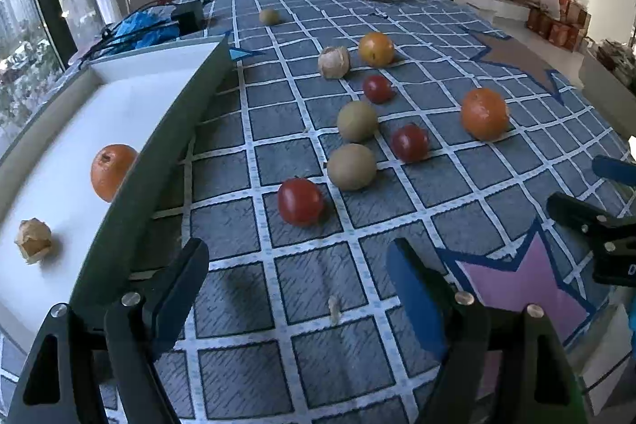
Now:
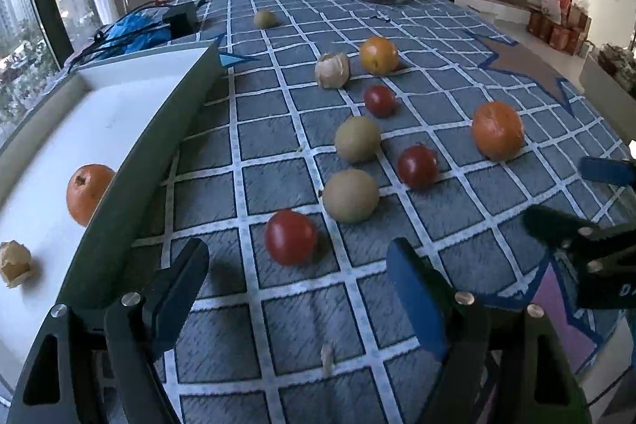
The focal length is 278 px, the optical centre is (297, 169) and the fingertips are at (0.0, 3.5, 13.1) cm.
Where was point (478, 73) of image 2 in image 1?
[470, 65]
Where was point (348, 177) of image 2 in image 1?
[349, 153]
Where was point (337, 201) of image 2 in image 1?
[340, 173]
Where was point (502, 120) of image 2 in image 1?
[489, 104]
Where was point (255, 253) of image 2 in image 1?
[268, 218]
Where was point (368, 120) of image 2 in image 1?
[367, 106]
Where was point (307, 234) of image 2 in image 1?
[315, 200]
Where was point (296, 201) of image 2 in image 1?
[304, 174]
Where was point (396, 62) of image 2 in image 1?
[392, 55]
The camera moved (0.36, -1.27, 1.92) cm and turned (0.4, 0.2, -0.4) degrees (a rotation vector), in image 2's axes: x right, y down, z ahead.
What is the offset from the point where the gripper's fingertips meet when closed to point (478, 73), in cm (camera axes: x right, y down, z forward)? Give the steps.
Same point in image 1: (470, 65)
Lens distortion: too large to triangulate
Depth by eye ≈ 22.8 cm
Right of the camera ≈ 18.6 cm
Down from the camera ≈ -9.9 cm
From the fingertips = (right, down, depth) − fingertips = (18.6, -9.9, 22.8) − (0.0, 3.5, 13.1) = (18.6, -13.4, 9.7) cm
Between the fingers? no
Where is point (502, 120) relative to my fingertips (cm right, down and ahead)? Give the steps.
Same point in image 1: (489, 104)
Lens distortion: too large to triangulate
Depth by eye ≈ 13.6 cm
Right of the camera ≈ 12.8 cm
Down from the camera ≈ -3.1 cm
From the fingertips = (right, down, depth) − fingertips = (12.8, -3.1, 13.6) − (0.0, 3.5, 13.1) = (12.8, -6.6, 0.5) cm
Between the fingers? no
